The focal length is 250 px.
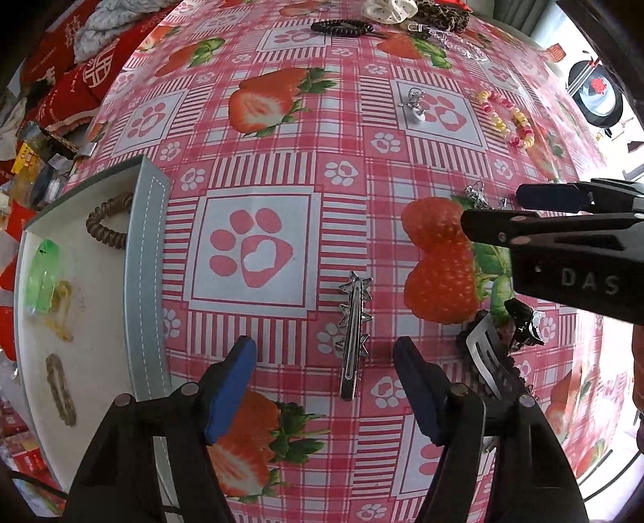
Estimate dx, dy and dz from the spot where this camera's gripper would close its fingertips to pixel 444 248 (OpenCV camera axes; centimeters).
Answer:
(6.9, -5.0, 0.1)

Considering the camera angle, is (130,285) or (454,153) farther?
(454,153)

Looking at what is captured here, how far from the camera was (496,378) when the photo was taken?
0.11m

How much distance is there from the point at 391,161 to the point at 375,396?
0.14 metres

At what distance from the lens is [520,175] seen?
0.14m

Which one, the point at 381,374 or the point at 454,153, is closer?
the point at 381,374

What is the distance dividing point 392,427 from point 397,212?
12.2cm

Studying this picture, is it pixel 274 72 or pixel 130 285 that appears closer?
pixel 130 285

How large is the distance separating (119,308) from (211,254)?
78 millimetres

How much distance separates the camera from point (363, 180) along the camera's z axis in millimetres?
138

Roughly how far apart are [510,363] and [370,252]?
0.374ft

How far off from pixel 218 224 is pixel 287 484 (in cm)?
16.3

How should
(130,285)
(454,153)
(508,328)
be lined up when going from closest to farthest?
(130,285), (508,328), (454,153)

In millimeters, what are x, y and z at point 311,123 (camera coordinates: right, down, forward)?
(-9, -103, 146)

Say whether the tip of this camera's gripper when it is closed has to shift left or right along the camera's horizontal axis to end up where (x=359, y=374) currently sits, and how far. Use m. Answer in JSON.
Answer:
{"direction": "right", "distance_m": 0.018}

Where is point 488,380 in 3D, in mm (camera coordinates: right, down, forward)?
(96, 62, 112)

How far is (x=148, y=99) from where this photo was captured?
0.523 feet

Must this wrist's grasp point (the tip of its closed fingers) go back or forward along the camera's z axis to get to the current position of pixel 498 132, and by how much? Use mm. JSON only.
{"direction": "forward", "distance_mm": 20}

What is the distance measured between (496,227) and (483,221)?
0.033ft

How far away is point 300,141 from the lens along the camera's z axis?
143 millimetres

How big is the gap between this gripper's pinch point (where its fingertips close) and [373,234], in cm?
6.3

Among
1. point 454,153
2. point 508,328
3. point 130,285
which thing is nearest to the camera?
point 130,285

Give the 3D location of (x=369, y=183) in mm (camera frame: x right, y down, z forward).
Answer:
(26, -54, 138)

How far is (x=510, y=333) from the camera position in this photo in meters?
0.12

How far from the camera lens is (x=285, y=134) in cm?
14.4

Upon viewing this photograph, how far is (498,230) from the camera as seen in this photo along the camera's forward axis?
9.9 cm

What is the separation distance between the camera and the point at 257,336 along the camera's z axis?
0.12 meters
